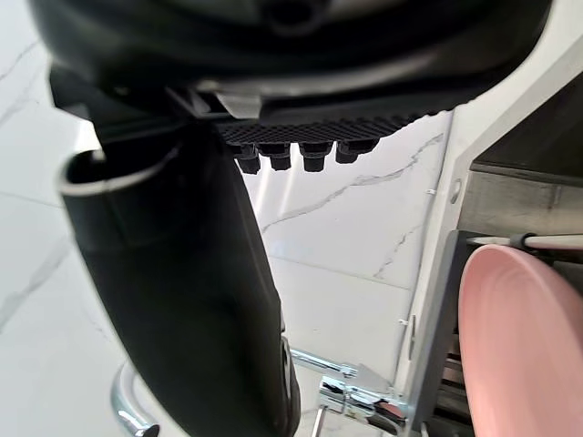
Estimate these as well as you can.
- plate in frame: yes
